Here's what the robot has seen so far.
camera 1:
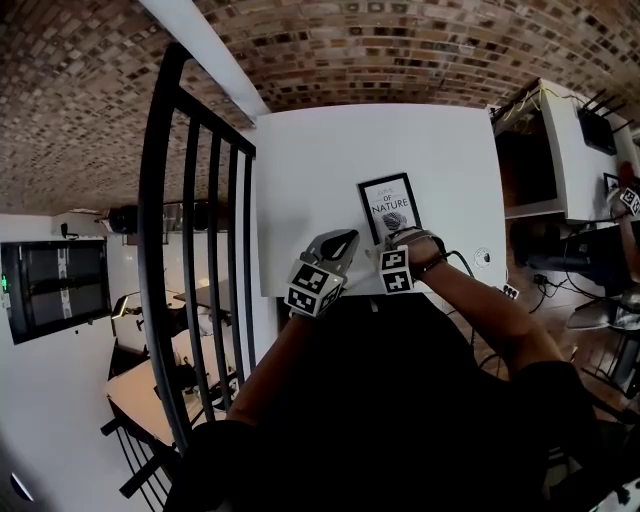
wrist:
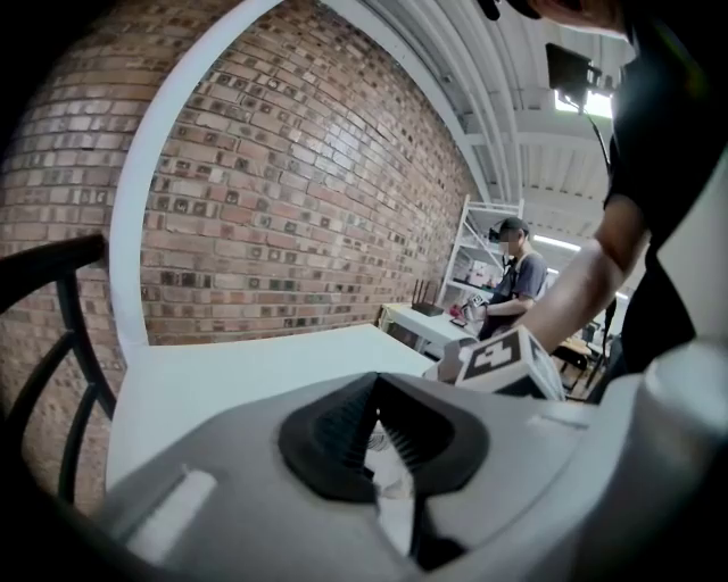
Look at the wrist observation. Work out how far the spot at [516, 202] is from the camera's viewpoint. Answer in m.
1.97 m
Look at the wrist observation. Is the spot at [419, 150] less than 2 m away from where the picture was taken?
Yes
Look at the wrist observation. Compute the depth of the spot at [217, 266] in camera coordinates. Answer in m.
0.50 m
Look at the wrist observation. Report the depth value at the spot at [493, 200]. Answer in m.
2.37 m
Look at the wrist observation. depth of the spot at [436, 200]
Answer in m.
1.27 m
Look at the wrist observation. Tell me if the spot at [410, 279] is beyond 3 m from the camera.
No
